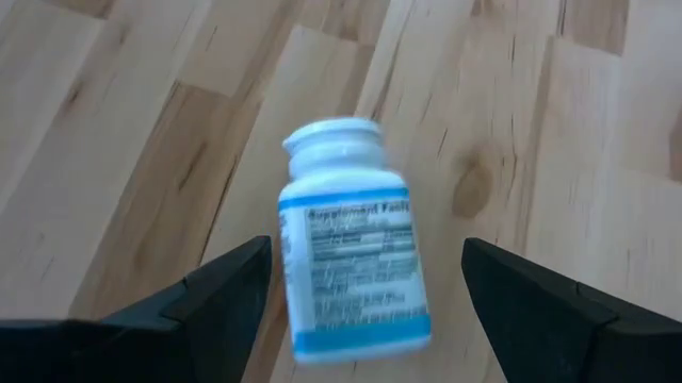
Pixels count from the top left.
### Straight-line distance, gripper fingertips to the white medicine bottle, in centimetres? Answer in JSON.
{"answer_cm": 1.0}

